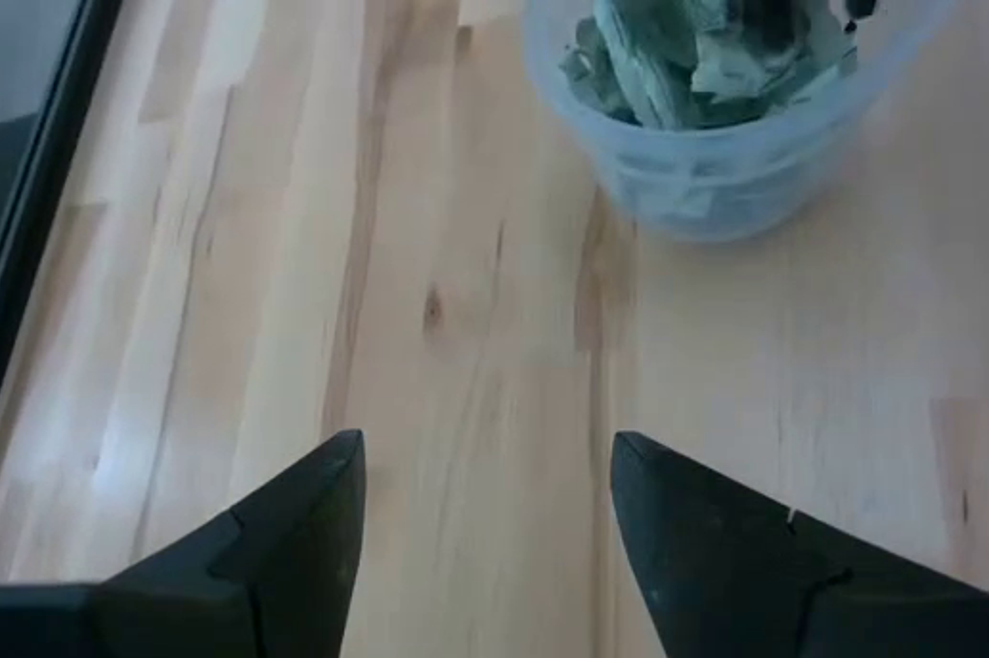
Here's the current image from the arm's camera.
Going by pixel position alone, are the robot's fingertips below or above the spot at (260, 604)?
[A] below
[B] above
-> B
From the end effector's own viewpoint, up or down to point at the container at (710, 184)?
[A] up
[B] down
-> A
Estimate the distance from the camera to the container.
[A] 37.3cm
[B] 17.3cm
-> B
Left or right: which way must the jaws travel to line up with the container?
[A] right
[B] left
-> A
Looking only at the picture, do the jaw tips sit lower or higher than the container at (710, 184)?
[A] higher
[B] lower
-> B
